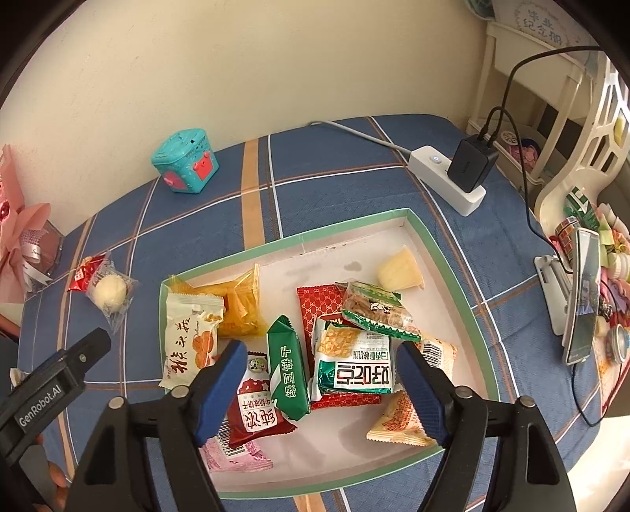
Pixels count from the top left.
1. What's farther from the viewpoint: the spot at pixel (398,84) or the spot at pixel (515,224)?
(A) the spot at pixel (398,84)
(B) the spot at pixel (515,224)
A
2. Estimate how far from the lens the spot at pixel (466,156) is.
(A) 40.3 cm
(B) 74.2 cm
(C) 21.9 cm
C
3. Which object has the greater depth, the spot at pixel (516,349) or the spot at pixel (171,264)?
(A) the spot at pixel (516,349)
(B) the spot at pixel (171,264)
B
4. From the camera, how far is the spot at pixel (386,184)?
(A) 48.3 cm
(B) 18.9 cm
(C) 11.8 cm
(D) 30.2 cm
D
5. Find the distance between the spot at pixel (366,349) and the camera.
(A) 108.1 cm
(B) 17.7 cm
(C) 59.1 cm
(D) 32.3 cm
B
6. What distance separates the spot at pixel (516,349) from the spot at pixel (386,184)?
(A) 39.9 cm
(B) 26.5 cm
B
